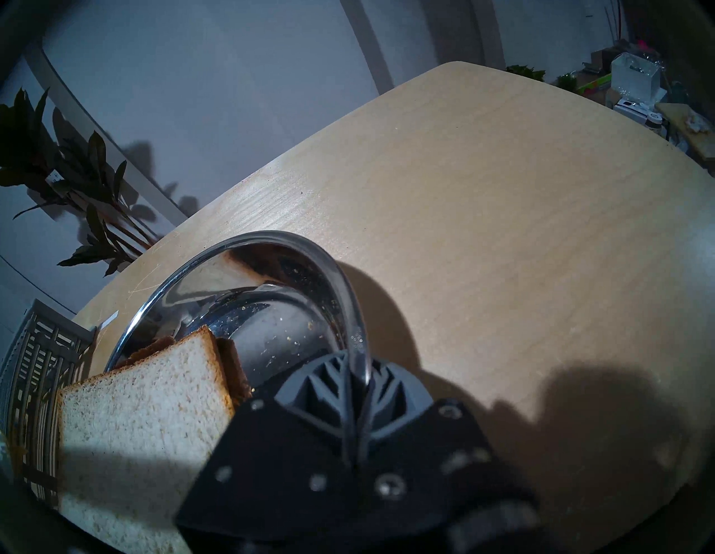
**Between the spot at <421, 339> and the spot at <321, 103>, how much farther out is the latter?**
44.4in.

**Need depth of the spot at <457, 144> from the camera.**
7.9in.

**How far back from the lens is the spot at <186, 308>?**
6.7in.

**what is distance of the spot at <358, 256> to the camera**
6.9in.

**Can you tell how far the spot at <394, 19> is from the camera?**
47.2in.

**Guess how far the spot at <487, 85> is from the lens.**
9.3in.

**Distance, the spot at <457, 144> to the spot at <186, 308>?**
9.0in.

